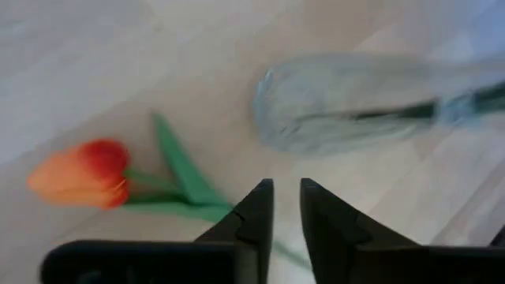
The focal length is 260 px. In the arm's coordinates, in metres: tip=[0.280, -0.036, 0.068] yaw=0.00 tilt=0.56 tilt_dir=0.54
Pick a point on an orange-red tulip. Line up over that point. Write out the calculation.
Orange-red tulip: at (79, 173)
Spot straight below the gripper: (212, 162)
Offset right in the image: about -0.082 m
Offset up in the image: about -0.001 m
Image right, in the arm's axes = (cos(yaw), sin(yaw)) = (cos(0.00), sin(0.00)) = (1.000, 0.000)
Image up, in the arm's axes = (-sin(yaw), cos(yaw)) = (0.000, 1.000)
Move = offset right * image right + offset up * image up = -0.082 * (1.000, 0.000) + (-0.001) * (0.000, 1.000) = (-0.082, -0.001) m
Goal = tip + move = (0.280, -0.036) + (-0.082, -0.001) = (0.198, -0.037) m
Distance to move = sqrt((-0.082)^2 + (-0.001)^2) = 0.082 m
Lined up before the move (within 0.02 m)? 0.082 >= 0.02, so no
